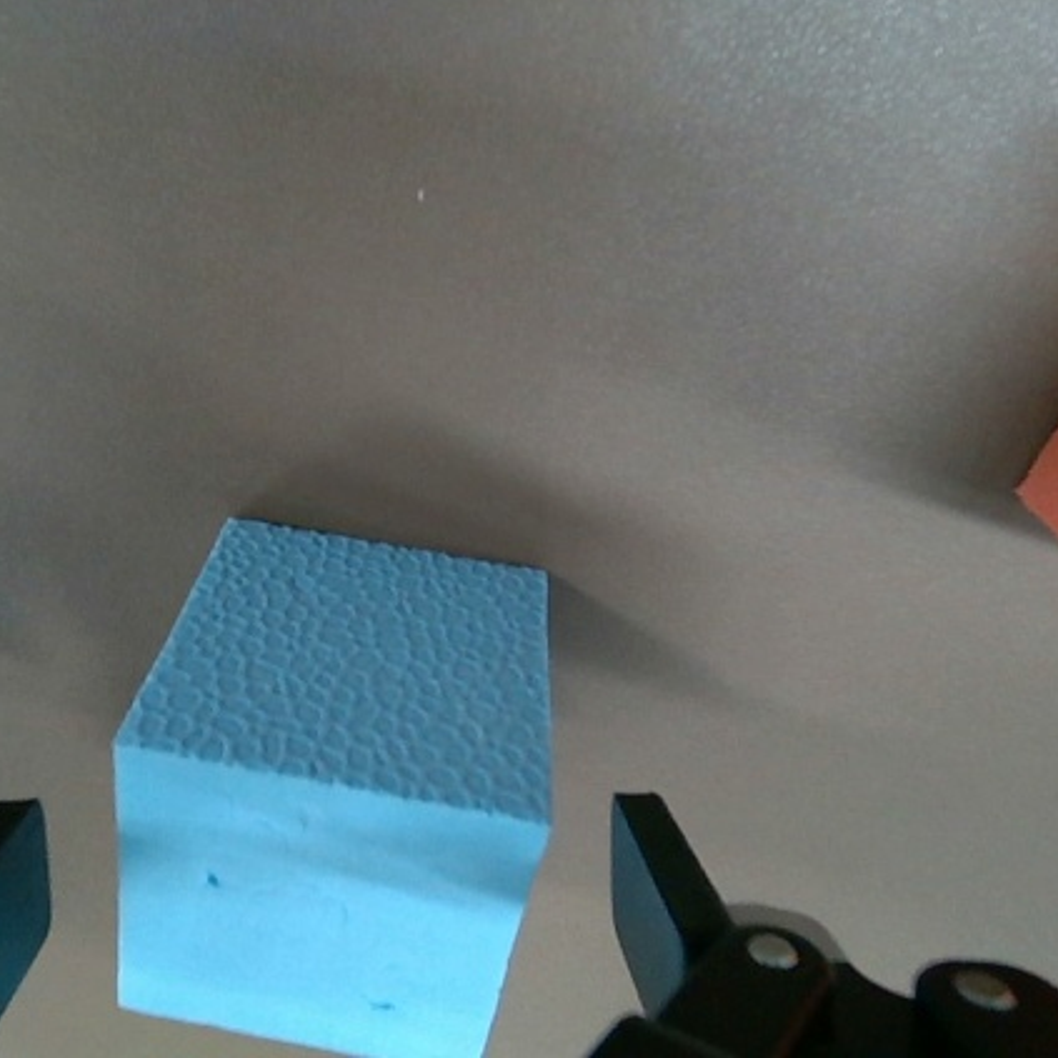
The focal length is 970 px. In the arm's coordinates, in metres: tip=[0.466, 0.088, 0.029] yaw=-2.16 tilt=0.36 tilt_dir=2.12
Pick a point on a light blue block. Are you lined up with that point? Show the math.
Light blue block: pixel (338, 796)
Spot straight below the gripper: (330, 813)
Gap right in the picture: about 0.006 m
Gap up in the picture: about 0.026 m
Picture right, in the arm's axes = (cos(yaw), sin(yaw)) = (cos(-2.16), sin(-2.16)) = (-0.556, -0.831)
Picture up, in the arm's axes = (-sin(yaw), cos(yaw)) = (0.831, -0.556)
Move = gap right * picture right + gap up * picture up = 0.006 * (-0.556, -0.831) + 0.026 * (0.831, -0.556) = (0.018, -0.019) m
Goal = tip + move = (0.466, 0.088) + (0.018, -0.019) = (0.484, 0.069) m
Length of the move = sqrt(0.018^2 + (-0.019)^2) = 0.026 m
Lined up (within 0.02 m)? 0.026 >= 0.02, so no
